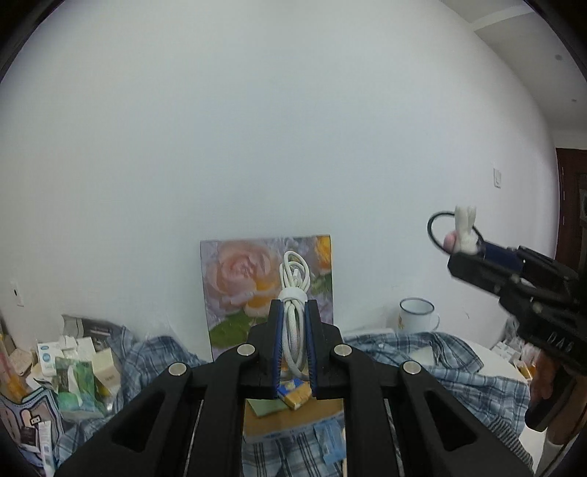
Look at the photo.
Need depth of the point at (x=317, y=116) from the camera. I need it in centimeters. 49.8 cm.
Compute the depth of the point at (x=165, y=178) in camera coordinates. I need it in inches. 17.5 in.
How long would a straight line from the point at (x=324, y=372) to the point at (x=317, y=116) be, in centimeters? 57.0 cm.
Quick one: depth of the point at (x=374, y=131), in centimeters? 53.9 cm.
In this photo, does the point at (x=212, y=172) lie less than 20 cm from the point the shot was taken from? No.
